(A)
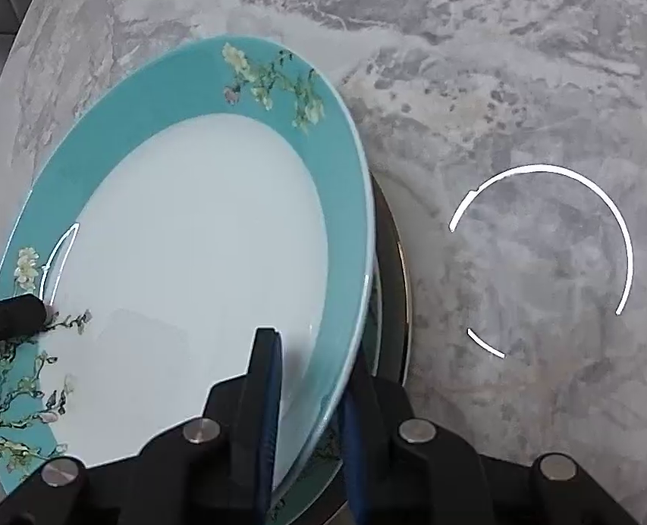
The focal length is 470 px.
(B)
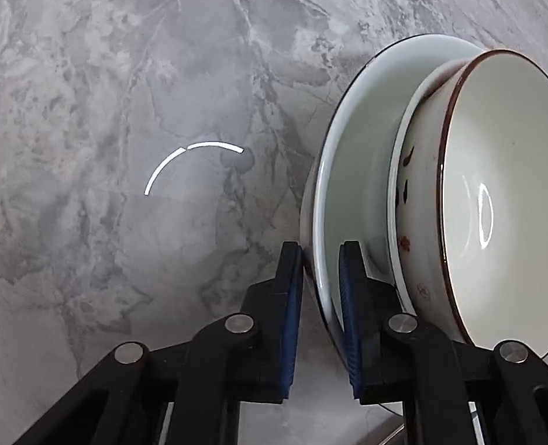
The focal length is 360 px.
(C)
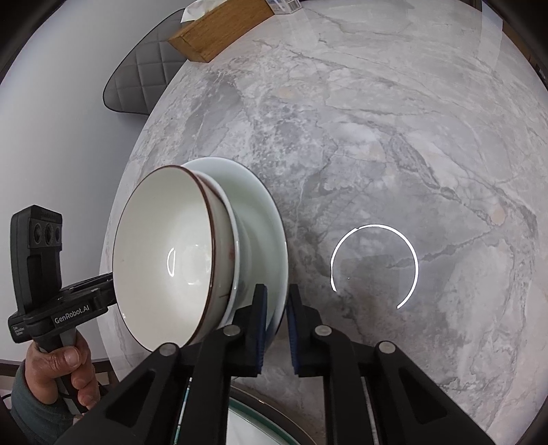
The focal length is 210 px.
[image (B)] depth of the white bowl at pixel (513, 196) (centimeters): 14
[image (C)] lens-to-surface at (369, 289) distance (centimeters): 12
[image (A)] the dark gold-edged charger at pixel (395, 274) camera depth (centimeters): 14
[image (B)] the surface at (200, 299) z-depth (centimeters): 15
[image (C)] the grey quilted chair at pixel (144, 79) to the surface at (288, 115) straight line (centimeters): 66
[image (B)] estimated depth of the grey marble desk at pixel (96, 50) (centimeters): 13
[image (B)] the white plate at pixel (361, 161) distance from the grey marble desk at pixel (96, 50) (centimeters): 12
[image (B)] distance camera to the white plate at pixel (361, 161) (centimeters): 12
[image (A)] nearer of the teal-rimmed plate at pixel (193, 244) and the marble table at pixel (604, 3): marble table
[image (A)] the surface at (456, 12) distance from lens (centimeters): 16
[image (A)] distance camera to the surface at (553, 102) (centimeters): 13
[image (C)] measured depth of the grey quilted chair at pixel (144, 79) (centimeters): 44
